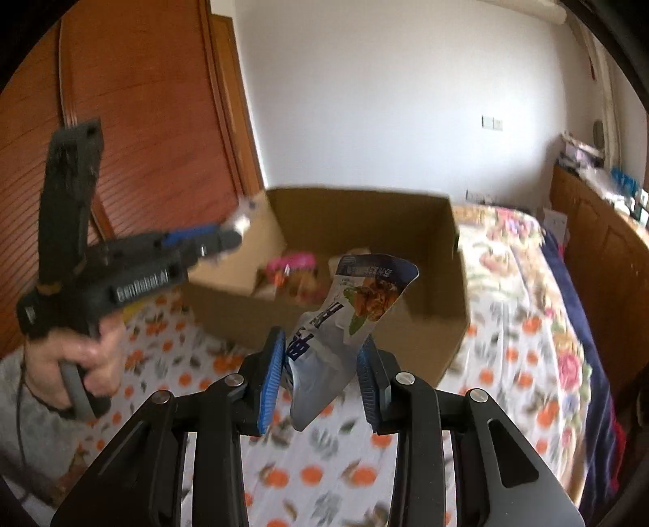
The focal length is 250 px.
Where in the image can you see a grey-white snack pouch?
(348, 320)

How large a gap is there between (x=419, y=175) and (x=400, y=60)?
3.001 ft

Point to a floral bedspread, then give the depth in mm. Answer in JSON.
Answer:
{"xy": [527, 307], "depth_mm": 274}

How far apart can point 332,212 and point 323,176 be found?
5.869 ft

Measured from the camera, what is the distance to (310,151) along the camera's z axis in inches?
76.09

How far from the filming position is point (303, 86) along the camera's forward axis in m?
1.57

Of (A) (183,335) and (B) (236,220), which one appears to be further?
(A) (183,335)

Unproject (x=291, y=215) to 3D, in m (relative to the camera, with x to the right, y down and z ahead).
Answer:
(-0.048, -0.092, 0.428)

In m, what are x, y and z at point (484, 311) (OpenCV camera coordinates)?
(0.233, 0.061, 0.290)

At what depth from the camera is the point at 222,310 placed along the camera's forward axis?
0.25 m

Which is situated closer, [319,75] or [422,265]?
[422,265]

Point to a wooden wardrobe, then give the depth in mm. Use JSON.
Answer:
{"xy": [142, 121], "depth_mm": 589}

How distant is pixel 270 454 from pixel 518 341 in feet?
1.07

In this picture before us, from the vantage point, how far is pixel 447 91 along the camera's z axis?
1.23m

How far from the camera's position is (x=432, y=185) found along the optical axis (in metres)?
1.73

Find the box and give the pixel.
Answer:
(429, 283)

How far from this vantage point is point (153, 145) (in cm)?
67.0

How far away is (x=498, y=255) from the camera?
0.77m

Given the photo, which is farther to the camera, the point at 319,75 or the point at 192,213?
the point at 319,75

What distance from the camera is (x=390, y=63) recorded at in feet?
4.09

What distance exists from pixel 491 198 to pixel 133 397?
2.22 metres
